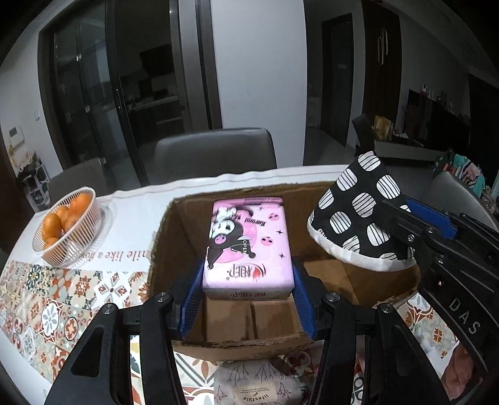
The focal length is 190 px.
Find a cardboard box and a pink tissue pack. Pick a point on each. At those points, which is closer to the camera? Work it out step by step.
Cardboard box: at (229, 329), depth ~ 22.1 cm
Pink tissue pack: at (248, 256), depth ~ 10.3 cm
Comparison: 10.3 < 22.1
Answer: pink tissue pack
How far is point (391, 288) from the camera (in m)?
0.16
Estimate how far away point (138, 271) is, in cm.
29.9
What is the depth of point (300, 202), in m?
0.21
